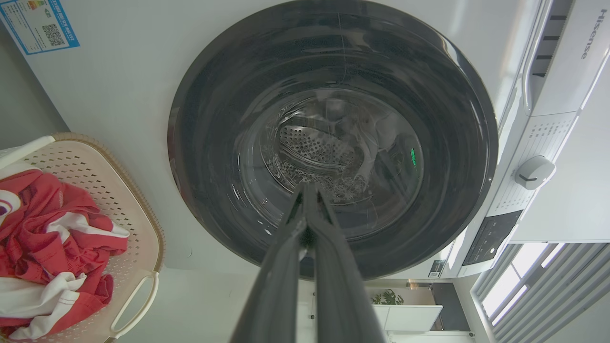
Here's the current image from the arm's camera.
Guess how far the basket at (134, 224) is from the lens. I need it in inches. It's 16.7 in away.
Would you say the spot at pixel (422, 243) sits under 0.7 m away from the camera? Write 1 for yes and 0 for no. 1
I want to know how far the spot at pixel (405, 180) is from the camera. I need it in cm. The camera is 37.6 cm from the spot at pixel (405, 180).
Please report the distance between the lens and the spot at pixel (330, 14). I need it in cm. Looks like 26.1 cm.
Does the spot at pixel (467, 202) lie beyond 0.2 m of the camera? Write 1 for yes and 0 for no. 1
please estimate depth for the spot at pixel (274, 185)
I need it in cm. That's 45.6 cm.
